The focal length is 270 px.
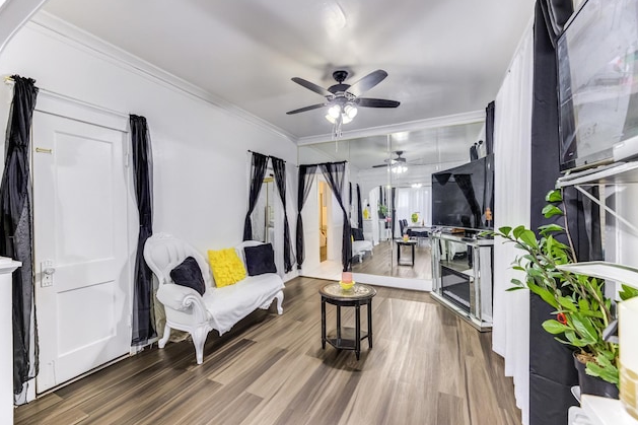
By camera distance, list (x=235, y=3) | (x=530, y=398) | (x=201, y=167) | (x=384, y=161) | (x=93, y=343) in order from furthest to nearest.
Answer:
(x=384, y=161)
(x=201, y=167)
(x=93, y=343)
(x=235, y=3)
(x=530, y=398)

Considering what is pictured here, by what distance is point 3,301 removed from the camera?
1.48m

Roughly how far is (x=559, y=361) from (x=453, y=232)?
285 centimetres

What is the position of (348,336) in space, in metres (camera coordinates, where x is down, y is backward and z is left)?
(1.35, -2.96, -0.32)

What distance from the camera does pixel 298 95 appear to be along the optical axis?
3574mm

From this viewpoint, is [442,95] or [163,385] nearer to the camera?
[163,385]

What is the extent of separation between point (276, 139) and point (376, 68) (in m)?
2.57

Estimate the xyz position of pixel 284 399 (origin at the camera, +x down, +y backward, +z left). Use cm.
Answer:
(141, -205, 26)

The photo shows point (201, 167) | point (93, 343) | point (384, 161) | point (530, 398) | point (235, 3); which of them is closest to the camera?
point (530, 398)

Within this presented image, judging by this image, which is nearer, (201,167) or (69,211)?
(69,211)

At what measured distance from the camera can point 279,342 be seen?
2.91 metres

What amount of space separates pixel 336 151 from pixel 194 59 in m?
3.17

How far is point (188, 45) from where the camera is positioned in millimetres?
2480

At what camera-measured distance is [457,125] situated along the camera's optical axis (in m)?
4.43

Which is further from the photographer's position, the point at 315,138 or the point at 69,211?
the point at 315,138

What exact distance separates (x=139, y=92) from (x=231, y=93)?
1074 mm

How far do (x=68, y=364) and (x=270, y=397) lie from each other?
171 cm

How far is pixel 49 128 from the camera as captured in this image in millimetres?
2150

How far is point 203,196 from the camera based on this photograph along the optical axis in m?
3.53

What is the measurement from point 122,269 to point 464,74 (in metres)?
4.16

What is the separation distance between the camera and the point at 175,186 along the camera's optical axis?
3162mm

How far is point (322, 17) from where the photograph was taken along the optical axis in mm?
2129

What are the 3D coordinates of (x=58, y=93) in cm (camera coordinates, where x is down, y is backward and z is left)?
(-96, -218, 210)
